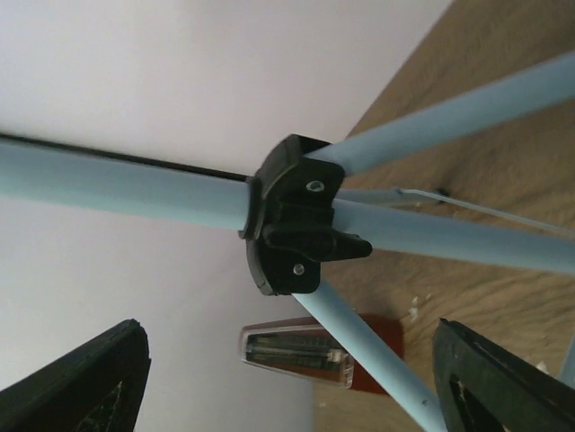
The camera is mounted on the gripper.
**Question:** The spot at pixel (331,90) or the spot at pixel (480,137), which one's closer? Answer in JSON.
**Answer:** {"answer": "spot at pixel (480,137)"}

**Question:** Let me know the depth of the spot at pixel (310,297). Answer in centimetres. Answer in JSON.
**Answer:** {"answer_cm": 13.8}

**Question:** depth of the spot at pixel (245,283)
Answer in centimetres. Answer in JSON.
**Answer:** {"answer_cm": 81.3}

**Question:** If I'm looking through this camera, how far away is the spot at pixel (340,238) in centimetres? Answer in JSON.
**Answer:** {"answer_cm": 11.2}

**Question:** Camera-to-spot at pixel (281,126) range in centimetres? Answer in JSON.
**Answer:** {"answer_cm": 70.5}

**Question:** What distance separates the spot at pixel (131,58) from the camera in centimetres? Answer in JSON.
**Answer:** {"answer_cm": 55.8}

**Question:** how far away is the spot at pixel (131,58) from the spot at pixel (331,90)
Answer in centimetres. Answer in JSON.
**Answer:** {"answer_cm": 33.3}

